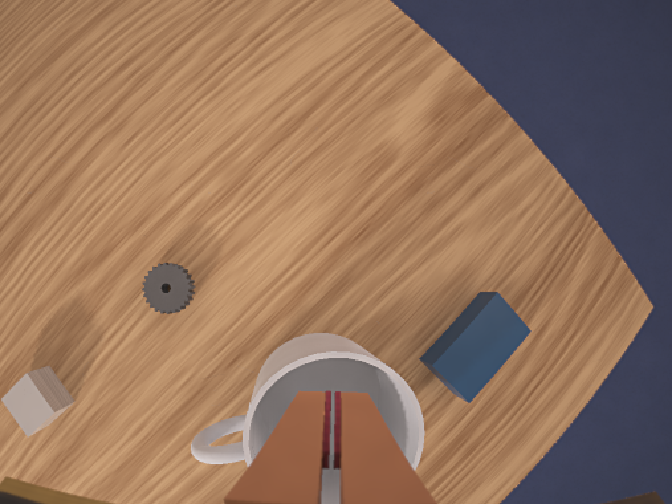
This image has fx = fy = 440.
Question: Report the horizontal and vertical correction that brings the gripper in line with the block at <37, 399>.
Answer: left: 20.2 cm; down: 9.8 cm

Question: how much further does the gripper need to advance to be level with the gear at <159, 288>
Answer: 17.3 cm

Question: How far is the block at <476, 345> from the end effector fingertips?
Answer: 21.0 cm

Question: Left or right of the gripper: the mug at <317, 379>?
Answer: left

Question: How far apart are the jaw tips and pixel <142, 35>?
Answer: 33.1 cm

